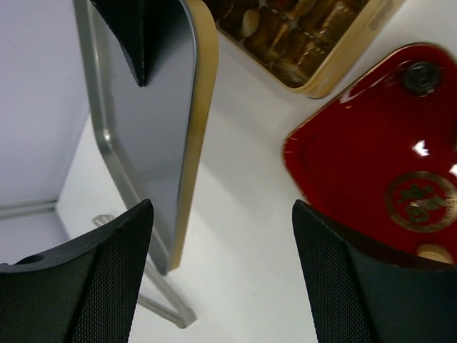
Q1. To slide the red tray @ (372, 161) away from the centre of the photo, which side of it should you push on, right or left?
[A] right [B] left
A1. [B]

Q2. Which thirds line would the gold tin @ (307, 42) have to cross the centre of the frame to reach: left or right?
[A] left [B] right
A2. [A]

